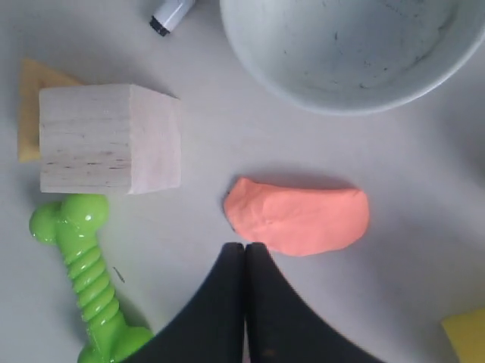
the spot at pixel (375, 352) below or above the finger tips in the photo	below
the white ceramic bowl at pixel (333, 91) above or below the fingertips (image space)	above
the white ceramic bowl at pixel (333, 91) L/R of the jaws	right
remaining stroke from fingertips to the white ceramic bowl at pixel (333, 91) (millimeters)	109
